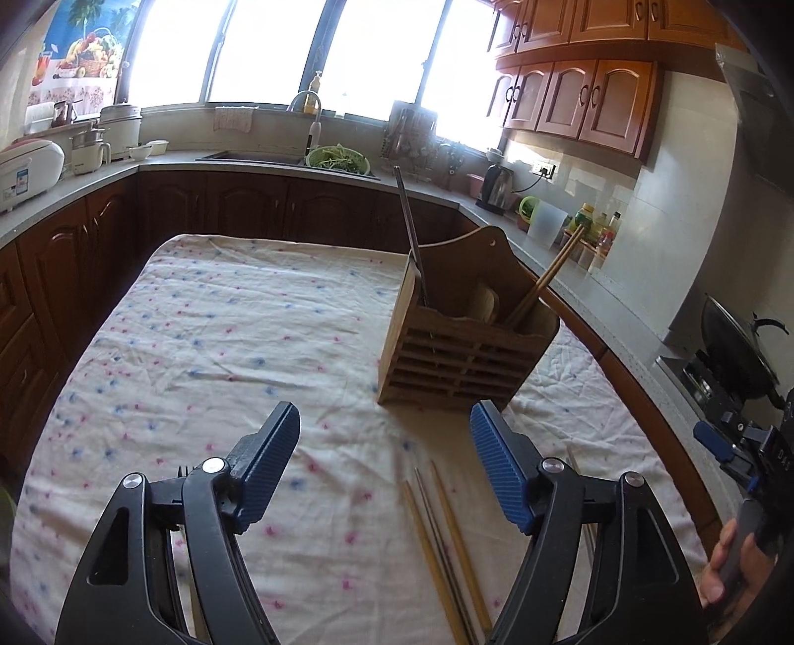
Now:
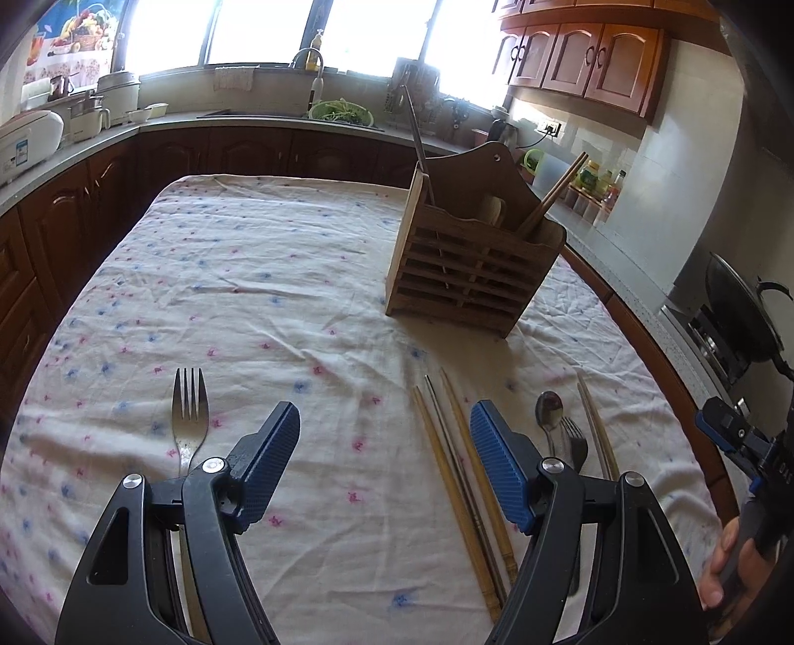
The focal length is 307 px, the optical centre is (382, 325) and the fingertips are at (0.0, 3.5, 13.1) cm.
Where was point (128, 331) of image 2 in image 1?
[128, 415]
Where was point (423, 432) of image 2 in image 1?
[412, 525]
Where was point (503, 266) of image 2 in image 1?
[494, 359]
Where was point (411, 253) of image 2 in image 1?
[403, 351]
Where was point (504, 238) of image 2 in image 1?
[496, 334]
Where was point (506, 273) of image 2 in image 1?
[498, 364]
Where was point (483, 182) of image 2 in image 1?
[477, 267]
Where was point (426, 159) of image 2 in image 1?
[419, 245]
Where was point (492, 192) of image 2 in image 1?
[486, 279]
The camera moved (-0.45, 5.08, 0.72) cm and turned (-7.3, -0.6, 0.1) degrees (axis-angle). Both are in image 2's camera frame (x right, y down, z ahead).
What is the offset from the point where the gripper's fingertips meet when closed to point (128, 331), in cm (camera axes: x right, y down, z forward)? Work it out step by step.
In image 1: (128, 415)
Lens distortion: too large to triangulate
Depth ~ 20.0 cm
Right of the camera ~ -22.1 cm
Down from the camera ~ 0.5 cm
From the fingertips = (right, down, depth) - fingertips = (-22.1, 0.5, 20.0) - (0.0, 3.5, 13.1) = (-22.1, -3.0, 6.9) cm
If I closed now, would that point be between the fingertips? no
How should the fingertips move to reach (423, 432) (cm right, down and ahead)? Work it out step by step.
In image 1: (412, 525)
Lens distortion: too large to triangulate
Depth ~ 21.3 cm
Right of the camera ~ 3.0 cm
Down from the camera ~ 7.8 cm
From the fingertips = (right, down, depth) - fingertips = (3.0, 7.8, 21.3) - (0.0, 3.5, 13.1) = (3.0, 4.3, 8.2) cm
If I closed now, would that point be between the fingertips? no
